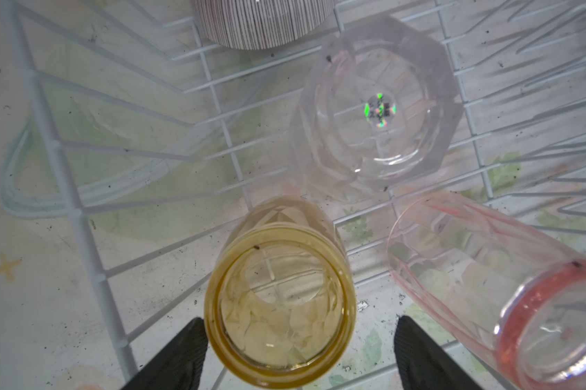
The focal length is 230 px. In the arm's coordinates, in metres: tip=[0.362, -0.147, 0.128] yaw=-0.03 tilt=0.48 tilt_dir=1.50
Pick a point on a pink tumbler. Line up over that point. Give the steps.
Pink tumbler: at (544, 314)
Going straight down, the gripper lands at: (297, 262)
Error right in the image ≈ 0.102 m
Error up in the image ≈ 0.006 m (as if seen from straight overhead; perspective puts the point's pixel below the landing spot)
Image right, in the arm's axes = (cos(yaw), sin(yaw)) = (cos(-0.03), sin(-0.03)) = (1.000, -0.030)
Image up, in the arm's axes = (-sin(yaw), cos(yaw)) = (0.030, 1.000)
Move = error right * image right + error up * image up = 0.102 * (1.000, -0.030) + 0.006 * (0.030, 1.000) = (0.102, 0.003) m
New position = tip + move = (0.362, -0.147) + (0.102, 0.003) = (0.464, -0.144) m
Distance to move = sqrt(0.102^2 + 0.003^2) = 0.102 m
Lined up before the move (within 0.02 m)? 0.102 >= 0.02, so no
